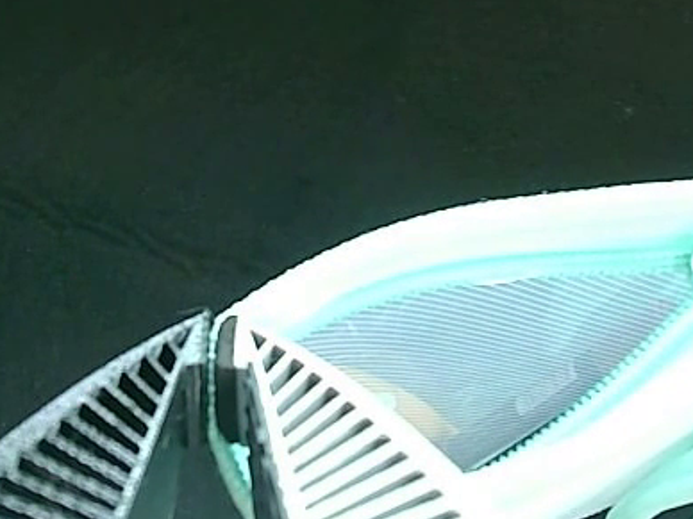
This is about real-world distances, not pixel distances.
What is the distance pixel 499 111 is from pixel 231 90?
0.480 ft

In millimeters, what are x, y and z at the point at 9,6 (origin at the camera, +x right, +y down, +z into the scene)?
(-196, -147, 452)

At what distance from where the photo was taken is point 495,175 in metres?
0.428

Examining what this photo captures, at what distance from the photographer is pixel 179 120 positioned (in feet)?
1.415

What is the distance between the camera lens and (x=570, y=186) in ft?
1.396

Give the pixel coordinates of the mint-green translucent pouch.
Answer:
(504, 330)

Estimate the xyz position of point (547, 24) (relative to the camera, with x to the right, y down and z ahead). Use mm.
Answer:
(113, -134, 467)

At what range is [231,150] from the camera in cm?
42.7

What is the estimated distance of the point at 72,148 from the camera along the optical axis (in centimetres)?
42.0

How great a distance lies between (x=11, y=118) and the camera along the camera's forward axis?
423 mm

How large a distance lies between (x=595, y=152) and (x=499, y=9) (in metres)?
0.102

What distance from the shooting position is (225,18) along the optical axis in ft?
1.501

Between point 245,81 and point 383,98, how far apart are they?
0.077 meters

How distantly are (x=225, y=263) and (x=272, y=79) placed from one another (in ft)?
0.370

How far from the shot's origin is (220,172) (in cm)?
42.2
